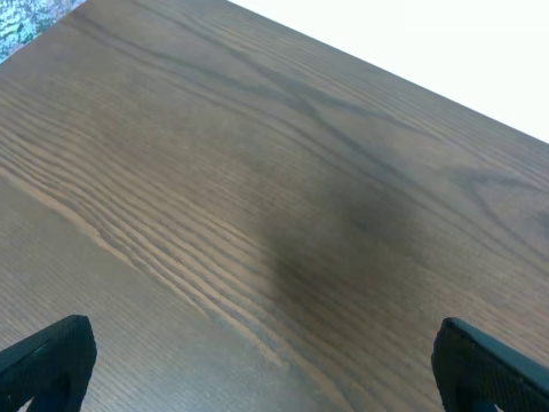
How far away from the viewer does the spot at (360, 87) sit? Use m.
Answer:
0.438 m
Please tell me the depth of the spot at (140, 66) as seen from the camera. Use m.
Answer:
0.434 m
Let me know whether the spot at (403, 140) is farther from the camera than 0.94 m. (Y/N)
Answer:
N
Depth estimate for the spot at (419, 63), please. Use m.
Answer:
0.430 m
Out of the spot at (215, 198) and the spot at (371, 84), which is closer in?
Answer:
the spot at (215, 198)
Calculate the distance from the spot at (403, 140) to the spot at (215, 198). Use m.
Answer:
0.212 m
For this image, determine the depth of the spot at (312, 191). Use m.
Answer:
0.372 m
